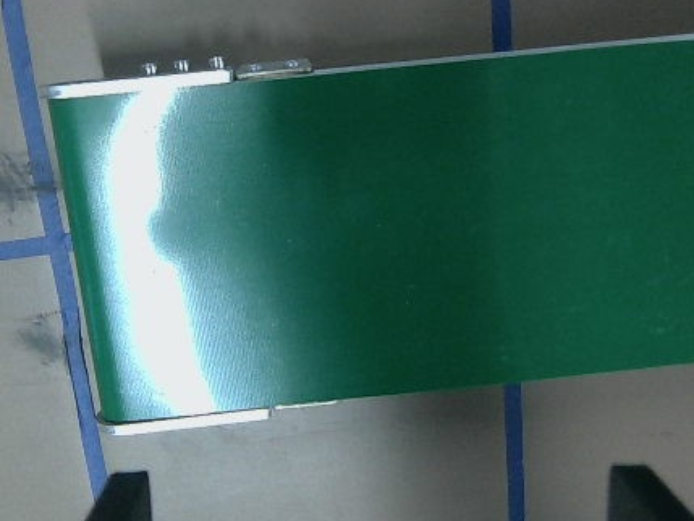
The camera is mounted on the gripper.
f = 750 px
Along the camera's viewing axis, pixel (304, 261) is 34.0 centimetres out.
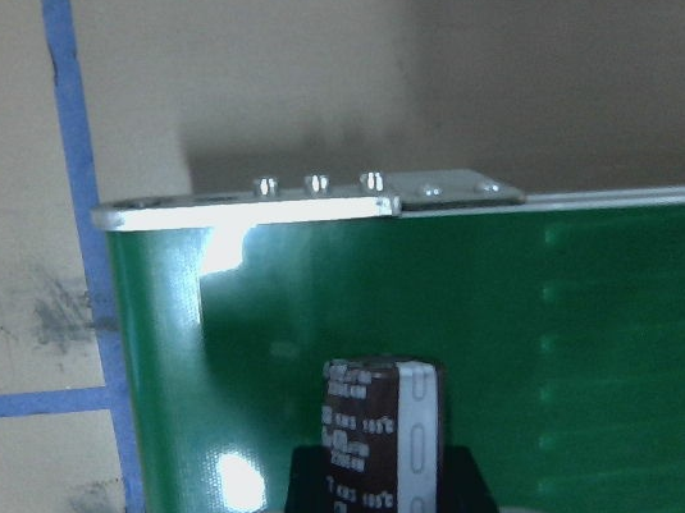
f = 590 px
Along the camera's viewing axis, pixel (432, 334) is 17.1 centimetres out.
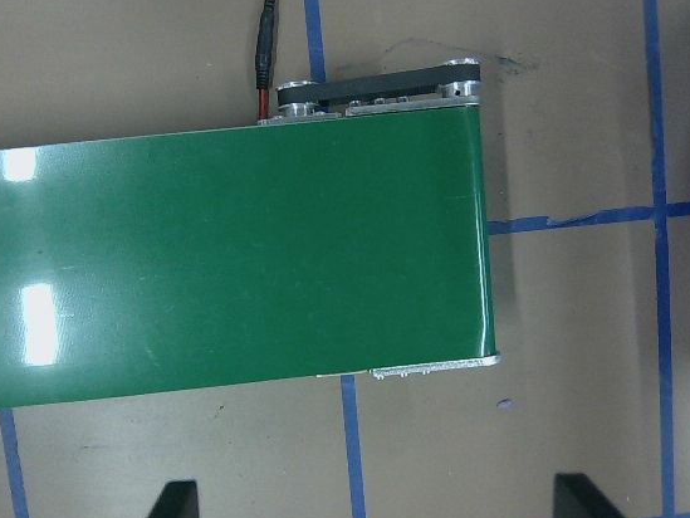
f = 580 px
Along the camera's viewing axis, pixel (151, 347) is 34.4 centimetres out.
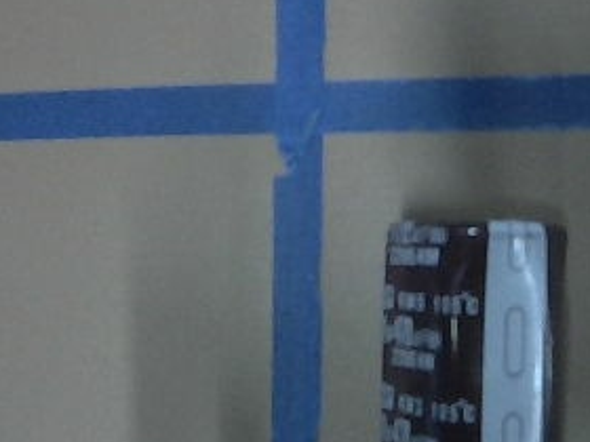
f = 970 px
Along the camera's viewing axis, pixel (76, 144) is 20.1 centimetres out.
